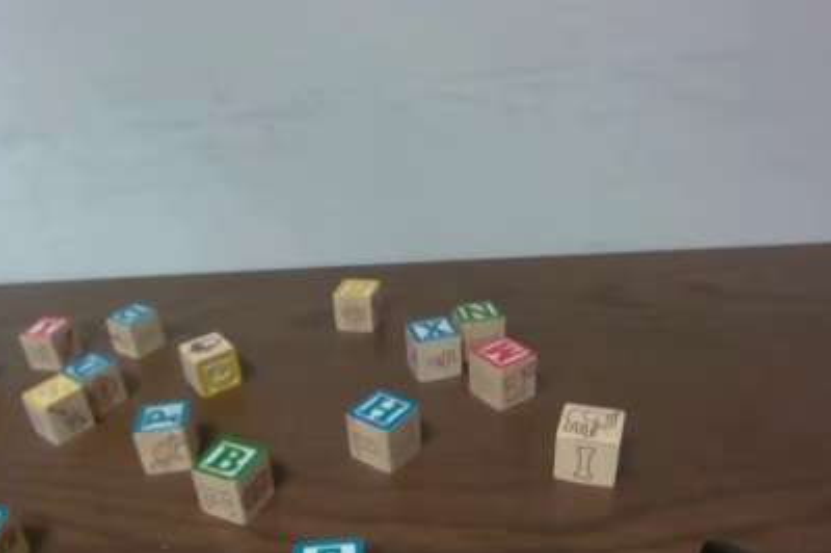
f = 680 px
Is the cube @ (x=593, y=425)'s width under 1 cm?
Nope
